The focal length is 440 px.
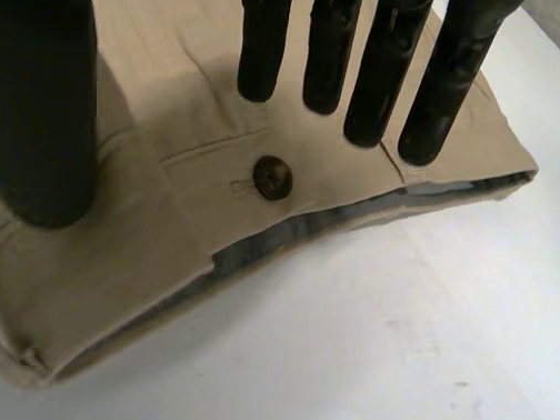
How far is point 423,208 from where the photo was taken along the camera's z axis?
0.827 ft

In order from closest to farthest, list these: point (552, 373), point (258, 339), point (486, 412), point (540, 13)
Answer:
point (258, 339) < point (486, 412) < point (552, 373) < point (540, 13)

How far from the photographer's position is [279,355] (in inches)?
6.52

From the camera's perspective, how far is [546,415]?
22.5 cm

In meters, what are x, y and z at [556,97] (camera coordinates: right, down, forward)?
(0.304, -0.125, 0.489)

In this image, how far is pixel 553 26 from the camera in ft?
2.014

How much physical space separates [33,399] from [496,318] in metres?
0.223

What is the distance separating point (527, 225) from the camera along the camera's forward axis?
0.311m

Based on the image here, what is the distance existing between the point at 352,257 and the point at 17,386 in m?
0.144

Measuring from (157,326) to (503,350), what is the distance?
0.604 ft

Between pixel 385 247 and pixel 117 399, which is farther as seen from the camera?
pixel 385 247

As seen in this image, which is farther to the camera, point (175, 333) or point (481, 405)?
point (481, 405)

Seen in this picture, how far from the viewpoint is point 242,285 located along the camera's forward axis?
0.173 m

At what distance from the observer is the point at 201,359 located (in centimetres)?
15.0

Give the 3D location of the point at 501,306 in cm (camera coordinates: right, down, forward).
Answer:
(12.4, 5.4, 25.0)

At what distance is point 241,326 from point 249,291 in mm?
14

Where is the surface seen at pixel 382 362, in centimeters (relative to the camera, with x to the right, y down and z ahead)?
(4.4, 6.5, 18.9)

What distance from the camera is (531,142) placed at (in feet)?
1.271

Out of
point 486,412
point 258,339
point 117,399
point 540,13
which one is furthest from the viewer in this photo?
point 540,13

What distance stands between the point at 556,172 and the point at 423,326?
0.254m

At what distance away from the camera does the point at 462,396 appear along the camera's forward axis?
203 mm

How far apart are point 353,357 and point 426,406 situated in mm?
40
